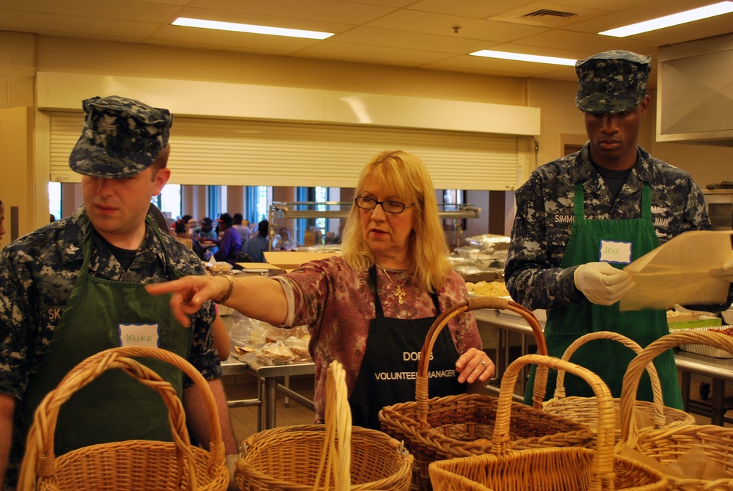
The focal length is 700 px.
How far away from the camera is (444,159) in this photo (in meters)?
7.20

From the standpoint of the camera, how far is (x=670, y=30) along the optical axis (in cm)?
540

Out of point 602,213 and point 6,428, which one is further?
point 602,213

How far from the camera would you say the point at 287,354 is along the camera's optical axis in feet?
9.97

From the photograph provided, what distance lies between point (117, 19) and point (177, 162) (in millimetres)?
1439

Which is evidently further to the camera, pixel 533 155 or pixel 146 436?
pixel 533 155

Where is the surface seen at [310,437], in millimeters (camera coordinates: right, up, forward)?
(-117, -397, 1456)

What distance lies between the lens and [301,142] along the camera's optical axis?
6.58m

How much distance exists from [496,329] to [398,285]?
3950mm

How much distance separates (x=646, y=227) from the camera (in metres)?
2.13

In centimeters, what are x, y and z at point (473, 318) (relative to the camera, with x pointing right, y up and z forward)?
(31, -21, 201)

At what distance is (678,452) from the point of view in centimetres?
148

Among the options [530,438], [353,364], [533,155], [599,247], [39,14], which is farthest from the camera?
[533,155]

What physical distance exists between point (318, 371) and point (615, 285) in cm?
79

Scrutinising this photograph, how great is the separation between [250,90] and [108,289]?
473cm

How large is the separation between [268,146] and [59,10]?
2.14 meters

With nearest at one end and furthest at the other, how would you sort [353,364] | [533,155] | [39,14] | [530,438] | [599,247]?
[530,438] → [353,364] → [599,247] → [39,14] → [533,155]

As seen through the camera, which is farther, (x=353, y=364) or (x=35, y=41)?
(x=35, y=41)

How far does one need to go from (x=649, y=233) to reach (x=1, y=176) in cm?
470

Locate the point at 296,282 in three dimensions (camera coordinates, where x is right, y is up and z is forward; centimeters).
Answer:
(-17, -9, 175)

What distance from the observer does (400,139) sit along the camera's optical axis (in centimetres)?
696

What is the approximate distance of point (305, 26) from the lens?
5.25 m

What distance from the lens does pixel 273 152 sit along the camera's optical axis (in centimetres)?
647
